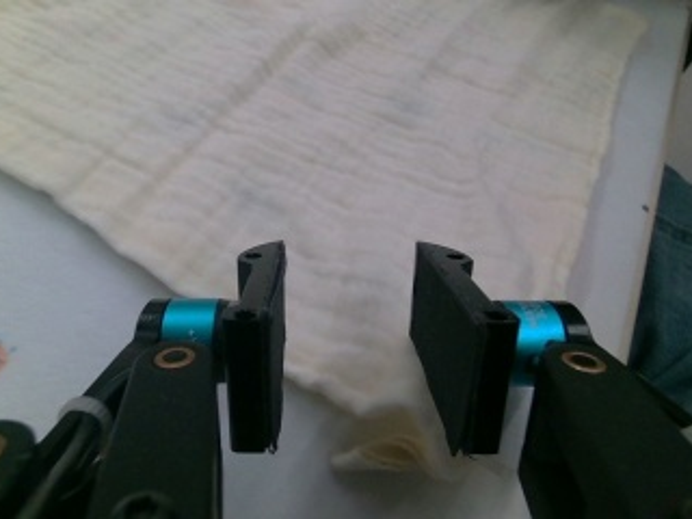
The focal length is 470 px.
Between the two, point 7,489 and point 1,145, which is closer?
point 7,489

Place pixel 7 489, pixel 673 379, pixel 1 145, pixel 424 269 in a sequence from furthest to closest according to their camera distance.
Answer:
pixel 673 379
pixel 1 145
pixel 424 269
pixel 7 489

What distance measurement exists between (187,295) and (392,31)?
17.6 cm

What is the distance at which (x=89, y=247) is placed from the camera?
13.9 cm

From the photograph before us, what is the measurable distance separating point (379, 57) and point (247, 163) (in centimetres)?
9.5

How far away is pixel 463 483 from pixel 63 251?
131mm

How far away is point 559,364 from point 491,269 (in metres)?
0.095

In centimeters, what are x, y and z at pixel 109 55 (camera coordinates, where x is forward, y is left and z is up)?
(19.2, 10.2, 8.8)

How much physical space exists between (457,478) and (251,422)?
7.0 cm

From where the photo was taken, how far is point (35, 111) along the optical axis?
167mm

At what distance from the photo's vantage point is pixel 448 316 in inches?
3.40

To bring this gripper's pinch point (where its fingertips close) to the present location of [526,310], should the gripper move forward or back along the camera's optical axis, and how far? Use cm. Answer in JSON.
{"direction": "back", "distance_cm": 3.0}

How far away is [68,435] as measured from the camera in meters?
0.058

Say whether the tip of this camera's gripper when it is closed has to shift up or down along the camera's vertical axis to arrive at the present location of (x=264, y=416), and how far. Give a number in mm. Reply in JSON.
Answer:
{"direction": "down", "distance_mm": 18}

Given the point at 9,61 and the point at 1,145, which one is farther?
the point at 9,61

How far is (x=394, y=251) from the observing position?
0.524ft

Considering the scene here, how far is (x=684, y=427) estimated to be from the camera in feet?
0.216

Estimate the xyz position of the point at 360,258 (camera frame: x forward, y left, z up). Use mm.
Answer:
(155, -4, 0)

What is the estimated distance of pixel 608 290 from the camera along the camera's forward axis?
0.168 meters

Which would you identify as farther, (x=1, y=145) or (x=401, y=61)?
(x=401, y=61)

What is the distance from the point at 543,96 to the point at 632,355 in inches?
6.38

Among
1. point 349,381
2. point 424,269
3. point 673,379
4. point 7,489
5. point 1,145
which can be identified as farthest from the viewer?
point 673,379

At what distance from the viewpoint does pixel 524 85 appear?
0.230 metres

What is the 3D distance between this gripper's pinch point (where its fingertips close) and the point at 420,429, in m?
0.045

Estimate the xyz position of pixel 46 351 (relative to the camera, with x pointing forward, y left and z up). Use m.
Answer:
(0.119, 0.081, -0.025)

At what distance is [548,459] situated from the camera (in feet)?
0.232

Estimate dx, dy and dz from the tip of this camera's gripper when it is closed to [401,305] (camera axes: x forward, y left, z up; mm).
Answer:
(34, -17, -7)
